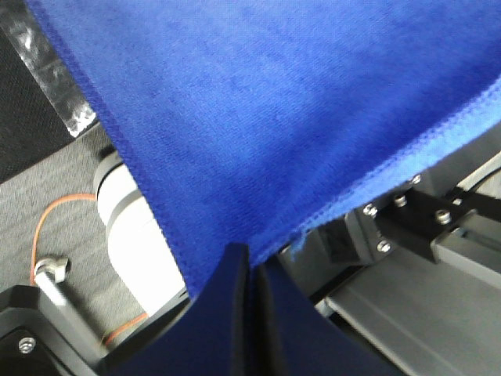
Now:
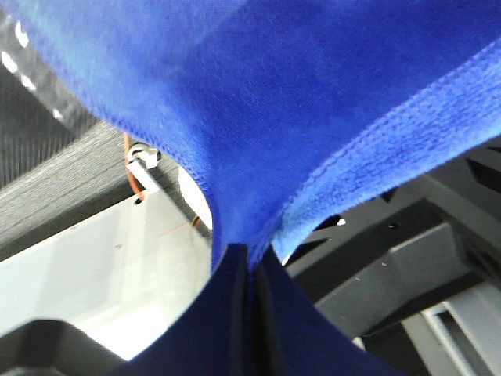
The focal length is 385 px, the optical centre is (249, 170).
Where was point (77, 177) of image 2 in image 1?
out of view
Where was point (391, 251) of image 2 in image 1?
[283, 254]
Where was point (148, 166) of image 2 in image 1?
[57, 279]
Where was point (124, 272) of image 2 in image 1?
out of view
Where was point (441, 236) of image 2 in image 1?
[313, 240]
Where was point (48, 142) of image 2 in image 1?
[57, 140]
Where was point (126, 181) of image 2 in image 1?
hidden
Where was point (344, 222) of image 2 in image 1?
hidden
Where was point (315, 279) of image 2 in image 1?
hidden
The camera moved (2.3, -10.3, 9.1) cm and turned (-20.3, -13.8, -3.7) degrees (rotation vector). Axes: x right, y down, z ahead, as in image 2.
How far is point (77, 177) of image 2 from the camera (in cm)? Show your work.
In image 1: out of view, so can't triangulate
Depth ≈ 98.1 cm
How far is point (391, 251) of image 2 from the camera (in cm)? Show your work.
In image 1: (283, 254)
Lens distortion: small
Corrected for the turn = (283, 254) rotated by (20.3, 13.8, 3.7) degrees = (379, 121)
Shift in y = 121 - 251 = -130 px
Pixels from centre = 121 - 170 = -49 px
Depth = (focal length × move down - pixels from centre × move ahead) / shift = (385 × (-10.3) - (-49) × 9.1) / (-130) = (-3965.5 - (-445.9)) / (-130) = -3519.6 / (-130) = 27.1 cm
